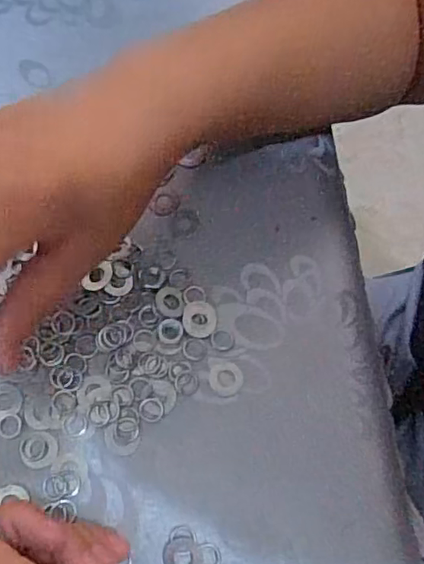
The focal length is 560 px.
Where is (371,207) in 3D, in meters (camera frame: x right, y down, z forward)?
(0.326, -0.151, 1.164)

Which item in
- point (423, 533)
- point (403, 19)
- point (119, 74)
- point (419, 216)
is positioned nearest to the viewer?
point (119, 74)

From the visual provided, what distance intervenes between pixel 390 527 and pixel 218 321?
4.85 inches

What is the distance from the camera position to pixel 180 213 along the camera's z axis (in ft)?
0.972

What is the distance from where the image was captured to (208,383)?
0.263 m

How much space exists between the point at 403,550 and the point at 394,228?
38.79 inches

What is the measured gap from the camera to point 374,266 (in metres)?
1.153

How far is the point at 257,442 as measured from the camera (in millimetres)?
254

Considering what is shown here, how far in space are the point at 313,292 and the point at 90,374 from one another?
119 mm

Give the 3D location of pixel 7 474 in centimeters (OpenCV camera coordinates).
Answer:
(-9.0, 8.6, 23.9)

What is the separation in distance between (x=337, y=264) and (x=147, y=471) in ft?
0.470

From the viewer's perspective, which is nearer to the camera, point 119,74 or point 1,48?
point 119,74

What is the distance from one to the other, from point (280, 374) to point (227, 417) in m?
0.034

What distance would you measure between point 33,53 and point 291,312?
0.215 m

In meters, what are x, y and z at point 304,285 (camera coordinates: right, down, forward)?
(0.048, 0.002, 0.289)

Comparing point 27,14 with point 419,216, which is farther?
point 419,216

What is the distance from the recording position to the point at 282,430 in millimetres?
257

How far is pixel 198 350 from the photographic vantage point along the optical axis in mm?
268

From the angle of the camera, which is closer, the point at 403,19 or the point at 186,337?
the point at 186,337

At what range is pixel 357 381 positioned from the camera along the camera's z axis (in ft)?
0.891

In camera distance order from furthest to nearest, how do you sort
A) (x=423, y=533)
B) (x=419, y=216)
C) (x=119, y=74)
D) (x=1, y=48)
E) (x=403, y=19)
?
(x=419, y=216) → (x=1, y=48) → (x=403, y=19) → (x=423, y=533) → (x=119, y=74)

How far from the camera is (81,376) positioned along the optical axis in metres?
0.258

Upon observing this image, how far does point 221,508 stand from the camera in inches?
9.46
